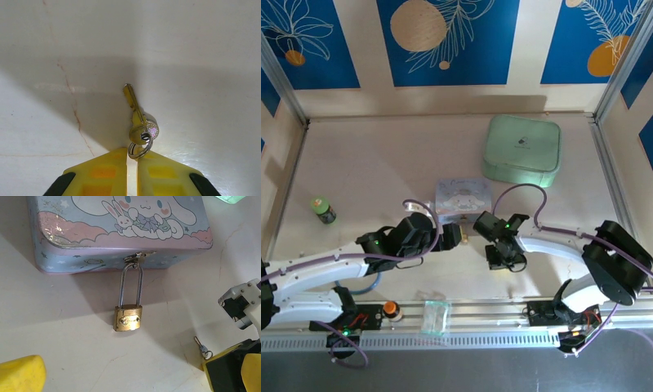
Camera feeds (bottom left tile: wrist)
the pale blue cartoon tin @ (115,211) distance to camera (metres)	0.158
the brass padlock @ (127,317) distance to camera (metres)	0.207
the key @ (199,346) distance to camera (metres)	0.271
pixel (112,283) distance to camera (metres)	0.228
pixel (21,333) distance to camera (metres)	0.175
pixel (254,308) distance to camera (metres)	0.180
